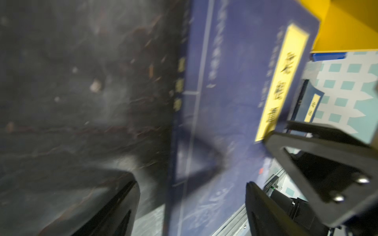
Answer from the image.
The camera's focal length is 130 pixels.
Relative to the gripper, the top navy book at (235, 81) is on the right.
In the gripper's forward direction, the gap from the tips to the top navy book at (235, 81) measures 19 mm.
